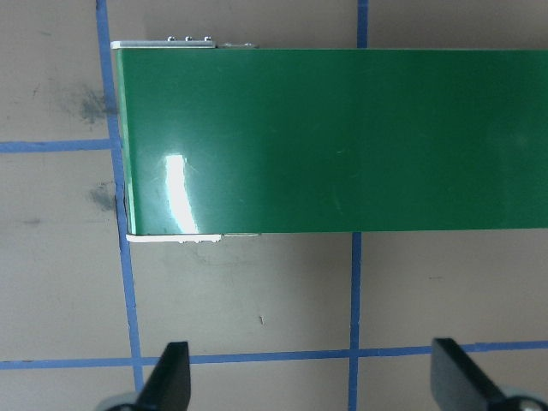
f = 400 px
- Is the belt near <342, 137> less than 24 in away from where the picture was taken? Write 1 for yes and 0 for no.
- 1
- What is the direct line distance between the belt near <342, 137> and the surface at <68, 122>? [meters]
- 0.26 m
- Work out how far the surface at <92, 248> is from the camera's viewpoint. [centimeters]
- 41 cm
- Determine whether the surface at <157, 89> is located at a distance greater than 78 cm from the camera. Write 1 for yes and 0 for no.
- 0
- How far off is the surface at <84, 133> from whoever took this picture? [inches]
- 15 in
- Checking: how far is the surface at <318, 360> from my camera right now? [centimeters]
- 45 cm
